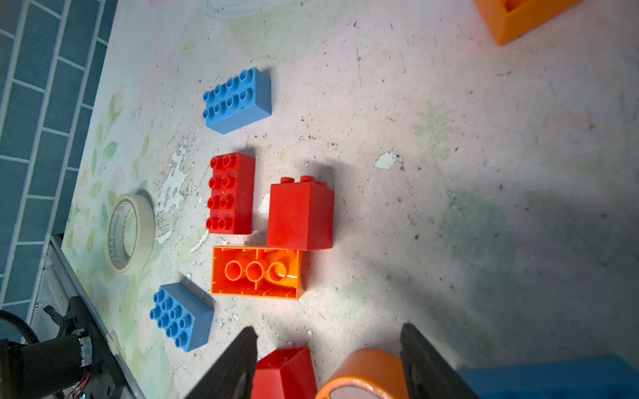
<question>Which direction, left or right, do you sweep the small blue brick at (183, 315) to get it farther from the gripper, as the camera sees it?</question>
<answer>left</answer>
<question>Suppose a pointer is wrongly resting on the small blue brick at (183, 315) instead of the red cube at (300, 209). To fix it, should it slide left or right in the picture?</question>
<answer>right</answer>
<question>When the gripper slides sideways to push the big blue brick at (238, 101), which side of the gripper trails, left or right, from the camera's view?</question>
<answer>right</answer>
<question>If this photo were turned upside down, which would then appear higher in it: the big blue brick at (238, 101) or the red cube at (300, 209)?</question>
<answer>the red cube</answer>
